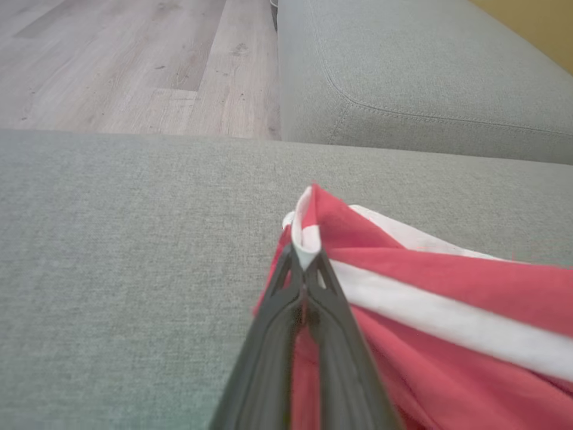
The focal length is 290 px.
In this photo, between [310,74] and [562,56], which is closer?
[310,74]

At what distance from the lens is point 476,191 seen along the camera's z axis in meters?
0.22

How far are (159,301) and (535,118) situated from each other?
0.53m

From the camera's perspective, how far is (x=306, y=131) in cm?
43.3

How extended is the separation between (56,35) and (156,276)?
4.842ft

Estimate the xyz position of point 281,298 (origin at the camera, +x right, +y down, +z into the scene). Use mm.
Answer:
(-1, 22, 77)

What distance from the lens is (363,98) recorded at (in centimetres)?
38.7

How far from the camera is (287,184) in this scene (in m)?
0.20

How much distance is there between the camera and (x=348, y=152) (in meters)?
0.24

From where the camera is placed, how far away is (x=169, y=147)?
0.22 metres

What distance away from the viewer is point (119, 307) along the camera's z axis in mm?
130

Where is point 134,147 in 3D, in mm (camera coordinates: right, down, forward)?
(-108, -48, 215)

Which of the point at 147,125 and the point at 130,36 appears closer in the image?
the point at 147,125

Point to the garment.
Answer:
(456, 287)

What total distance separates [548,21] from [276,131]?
73.6 cm

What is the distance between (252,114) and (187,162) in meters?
0.78

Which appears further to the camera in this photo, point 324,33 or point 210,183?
point 324,33

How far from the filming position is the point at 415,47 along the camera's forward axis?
0.46 metres
